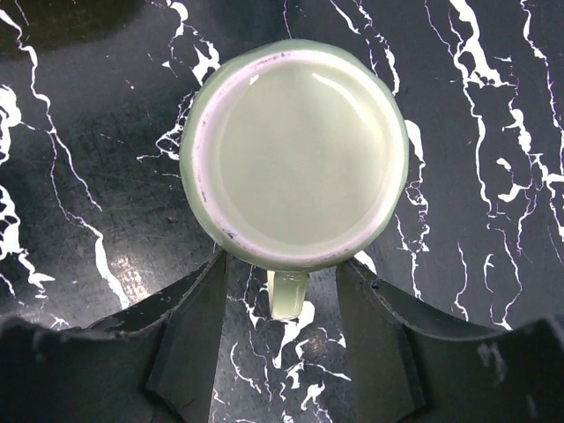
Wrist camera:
How wide should I open the fingers to get around the teal mug? [centimetres] No need to be exact.
It measures about 7 cm.
Let me know the depth of the teal mug. [centimetres] No need to be exact.
11 cm from the camera.
